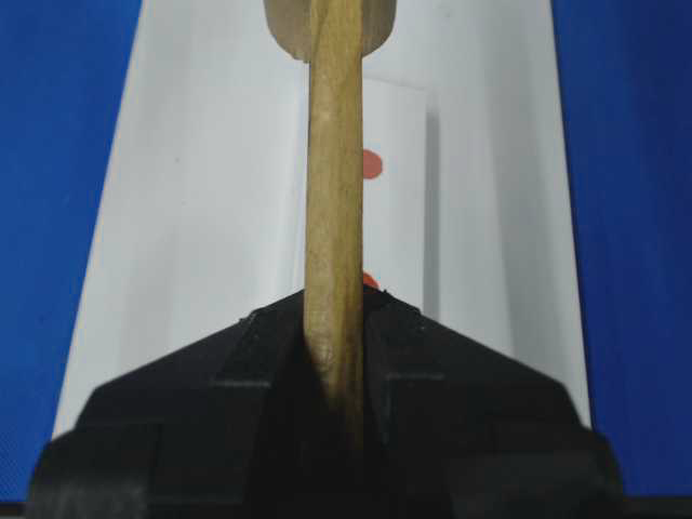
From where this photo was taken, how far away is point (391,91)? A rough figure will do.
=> 36 cm.
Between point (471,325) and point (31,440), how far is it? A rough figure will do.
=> 20 cm.
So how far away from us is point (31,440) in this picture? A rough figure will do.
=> 28 cm.
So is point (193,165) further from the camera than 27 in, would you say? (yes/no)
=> No.
